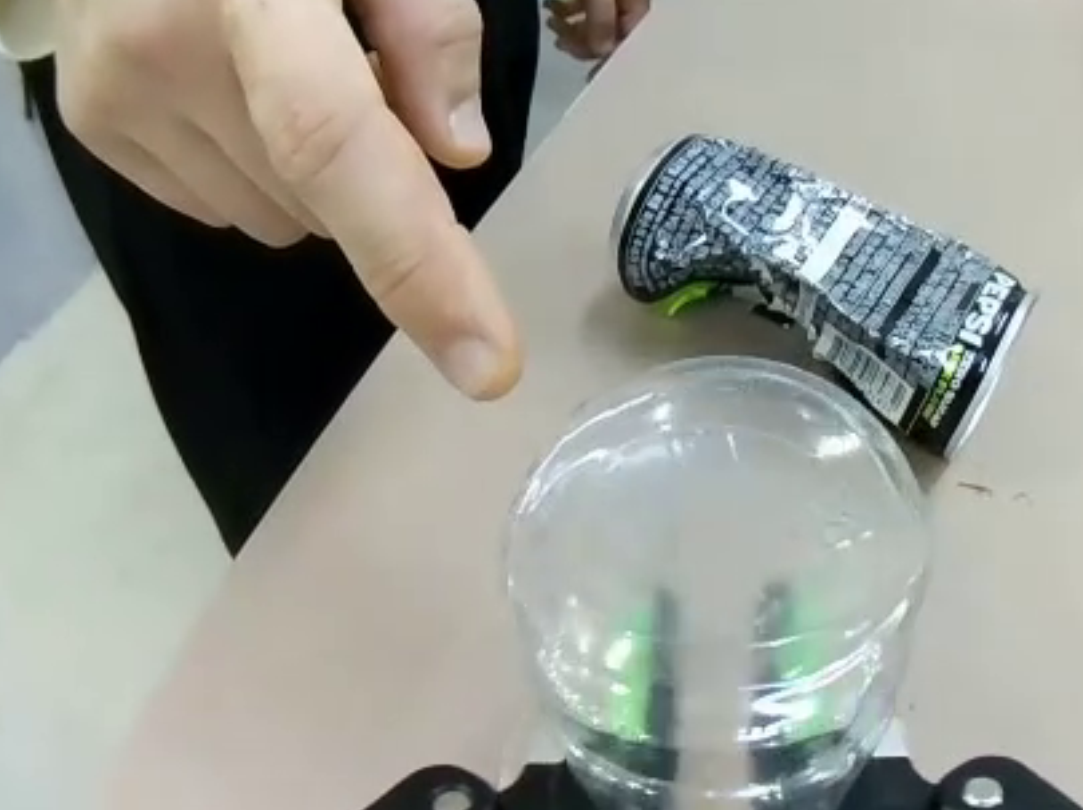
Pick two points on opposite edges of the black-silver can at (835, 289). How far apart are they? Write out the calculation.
Physical span ≈ 10.8 cm
Edges: (632, 186), (999, 374)
Apparent span = sqrt((999 - 632)^2 + (374 - 186)^2) = 412 px
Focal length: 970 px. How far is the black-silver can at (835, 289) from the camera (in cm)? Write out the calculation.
Depth = focal length * physical span / apparent span = 970 * 10.8 / 412 = 25.4 cm
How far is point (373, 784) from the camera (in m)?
0.183
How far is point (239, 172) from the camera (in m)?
0.171
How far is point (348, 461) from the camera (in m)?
0.238
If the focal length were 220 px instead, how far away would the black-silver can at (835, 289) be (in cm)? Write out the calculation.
Depth = focal length * physical span / apparent span = 220 * 10.8 / 412 = 5.8 cm
